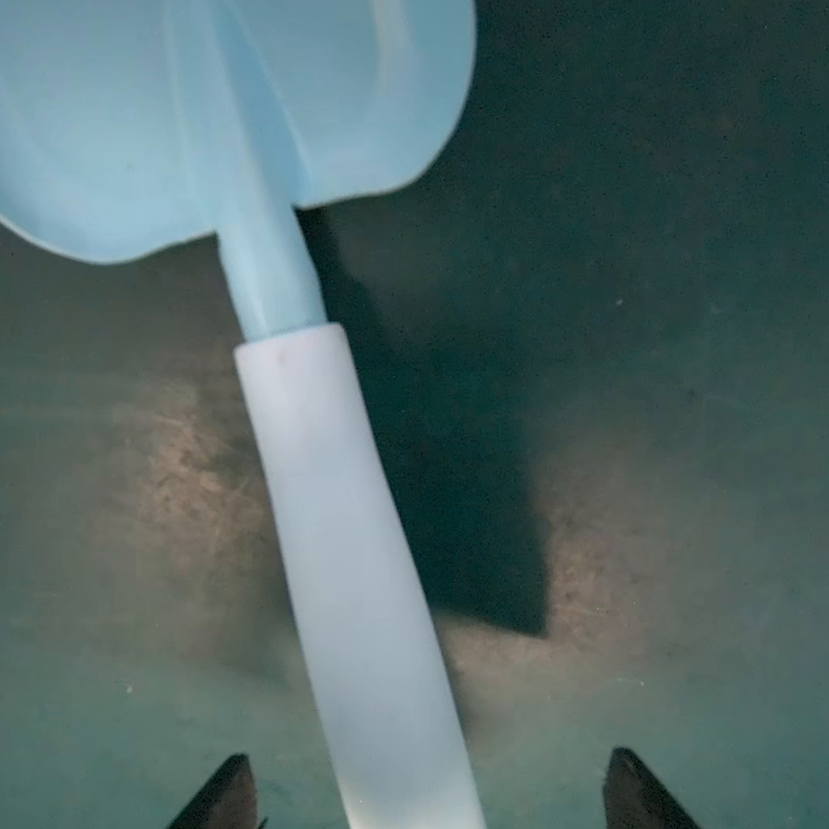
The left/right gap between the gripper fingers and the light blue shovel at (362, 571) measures 1.2 cm to the left.
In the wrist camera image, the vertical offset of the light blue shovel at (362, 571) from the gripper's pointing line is 3.0 cm up.
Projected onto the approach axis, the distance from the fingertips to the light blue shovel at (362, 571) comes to 0.9 cm.
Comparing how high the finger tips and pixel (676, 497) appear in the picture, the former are lower.
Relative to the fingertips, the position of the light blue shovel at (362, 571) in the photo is higher.
